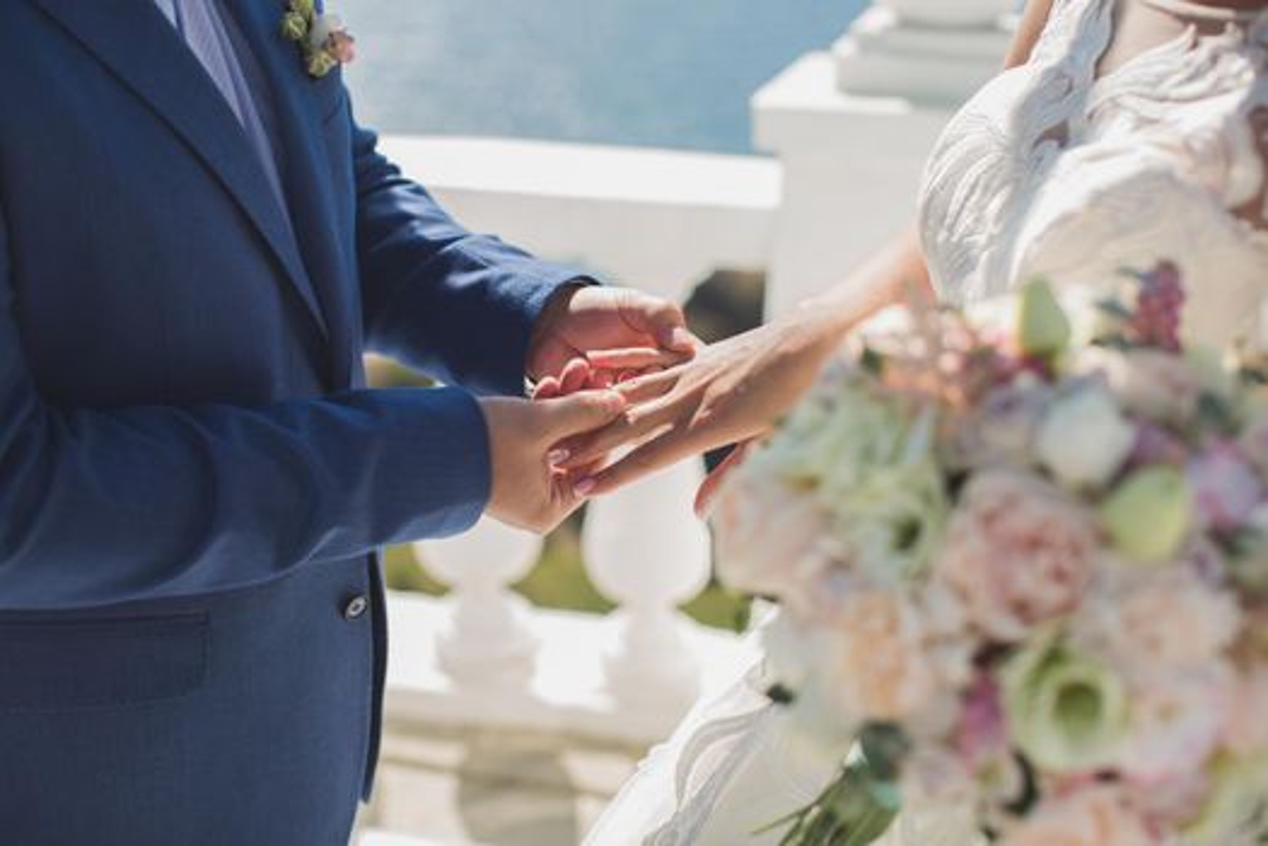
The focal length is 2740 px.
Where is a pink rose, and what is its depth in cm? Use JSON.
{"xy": [1018, 552], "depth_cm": 135.3}
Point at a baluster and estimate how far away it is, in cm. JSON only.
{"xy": [650, 586], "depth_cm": 291.8}
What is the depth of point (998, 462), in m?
1.383
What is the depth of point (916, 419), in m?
1.393
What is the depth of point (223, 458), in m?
1.754
